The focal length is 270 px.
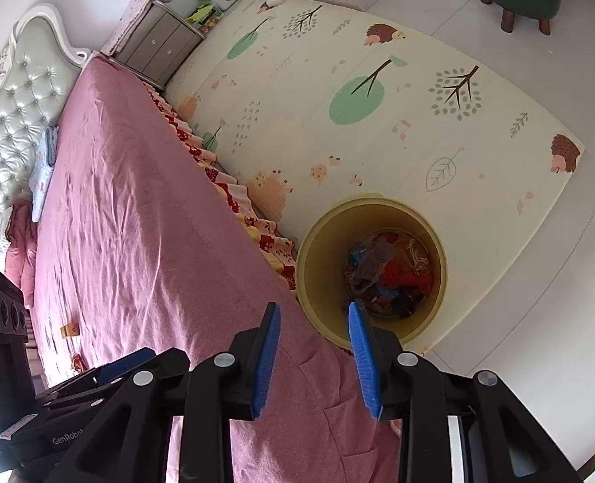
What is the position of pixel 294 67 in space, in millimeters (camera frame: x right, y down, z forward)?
(-23, -690, 921)

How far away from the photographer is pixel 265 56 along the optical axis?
1002 mm

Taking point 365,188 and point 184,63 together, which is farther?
point 184,63

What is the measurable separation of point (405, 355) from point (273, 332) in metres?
0.053

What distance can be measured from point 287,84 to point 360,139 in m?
0.403

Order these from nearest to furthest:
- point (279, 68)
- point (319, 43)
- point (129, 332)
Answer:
point (129, 332) < point (319, 43) < point (279, 68)

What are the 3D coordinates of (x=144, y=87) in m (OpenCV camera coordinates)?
(-0.739, -0.726, 0.989)

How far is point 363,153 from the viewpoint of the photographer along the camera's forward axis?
2.515ft

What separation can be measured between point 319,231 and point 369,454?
1.309ft

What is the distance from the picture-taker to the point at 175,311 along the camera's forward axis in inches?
13.04

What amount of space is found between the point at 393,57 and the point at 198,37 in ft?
4.088

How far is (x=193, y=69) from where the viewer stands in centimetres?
125.3

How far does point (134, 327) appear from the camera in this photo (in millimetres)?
376

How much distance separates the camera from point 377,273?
2.179 feet

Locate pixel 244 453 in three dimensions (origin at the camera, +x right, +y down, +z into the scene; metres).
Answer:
(-0.068, 0.253, 0.250)

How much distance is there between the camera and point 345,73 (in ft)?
2.680

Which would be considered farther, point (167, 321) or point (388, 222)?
point (388, 222)

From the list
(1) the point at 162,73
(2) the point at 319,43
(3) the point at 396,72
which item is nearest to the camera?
(3) the point at 396,72

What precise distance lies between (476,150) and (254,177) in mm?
726

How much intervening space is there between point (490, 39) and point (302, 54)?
29.27 inches

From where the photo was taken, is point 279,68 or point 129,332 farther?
point 279,68

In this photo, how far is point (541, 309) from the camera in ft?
1.625

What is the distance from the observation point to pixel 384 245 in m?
0.677
